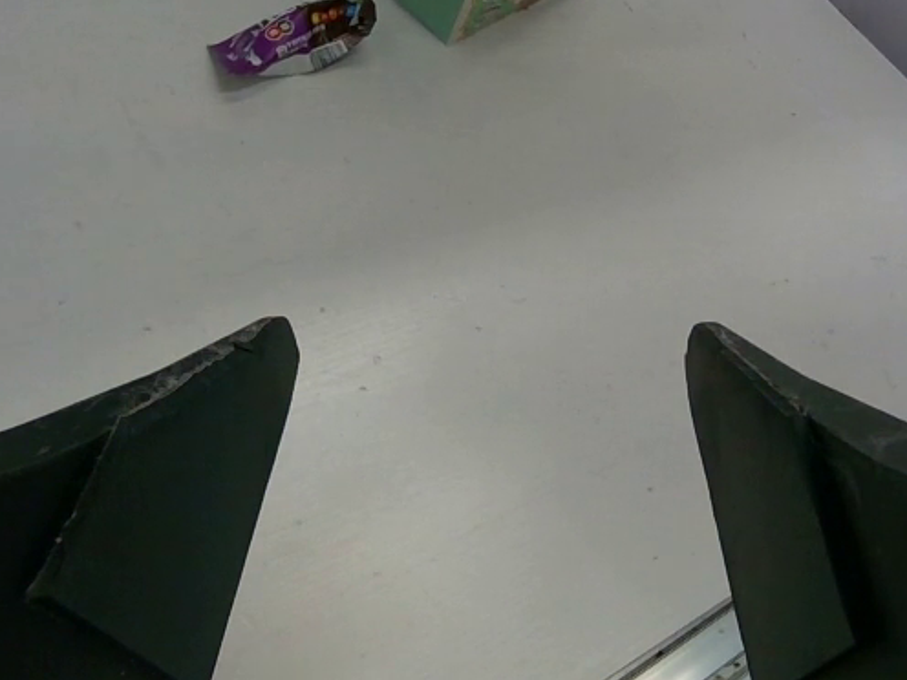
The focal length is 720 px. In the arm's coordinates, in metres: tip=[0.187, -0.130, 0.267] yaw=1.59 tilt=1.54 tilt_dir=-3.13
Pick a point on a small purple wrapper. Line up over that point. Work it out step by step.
Small purple wrapper: at (293, 33)
Where the gripper would land: (353, 601)
Offset right in the picture ≈ -0.097 m
Offset up in the picture ≈ 0.355 m
Picture right, in the arm's axes = (cos(yaw), sin(yaw)) = (cos(1.59), sin(1.59)) = (-0.019, 1.000)
Picture up, in the arm's axes = (-sin(yaw), cos(yaw)) = (-1.000, -0.019)
Move = offset right × picture right + offset up × picture up = -0.097 × (-0.019, 1.000) + 0.355 × (-1.000, -0.019) = (-0.353, -0.104) m
New position = tip + move = (0.187, -0.130) + (-0.353, -0.104) = (-0.166, -0.234) m
Distance to move = √((-0.353)² + (-0.104)²) = 0.368 m
Lined up to begin with (within 0.02 m)? 0.368 ≥ 0.02, so no
